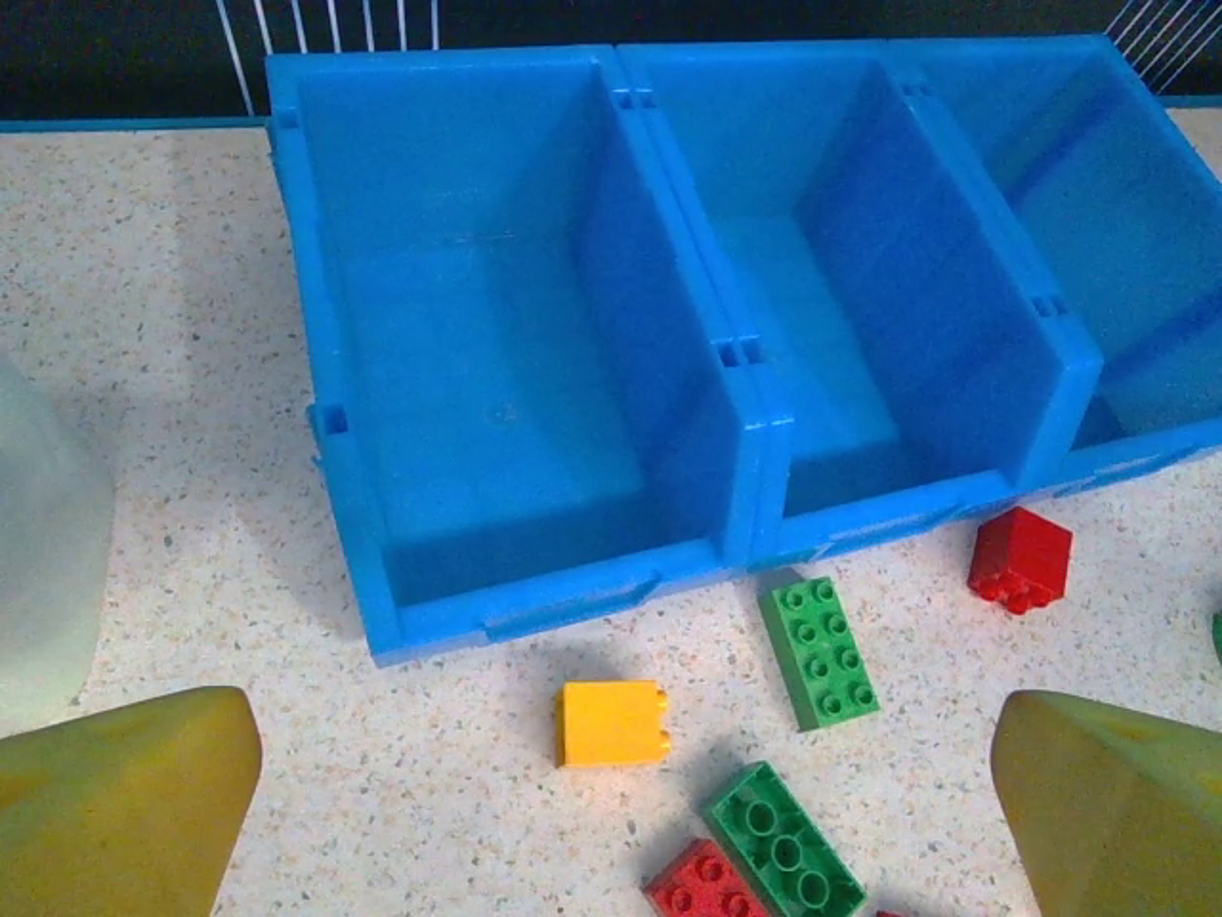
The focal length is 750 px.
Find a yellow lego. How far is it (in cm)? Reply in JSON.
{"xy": [613, 721], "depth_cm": 29.6}
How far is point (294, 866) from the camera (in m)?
0.28
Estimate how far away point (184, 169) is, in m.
0.41
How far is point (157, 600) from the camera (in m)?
0.31
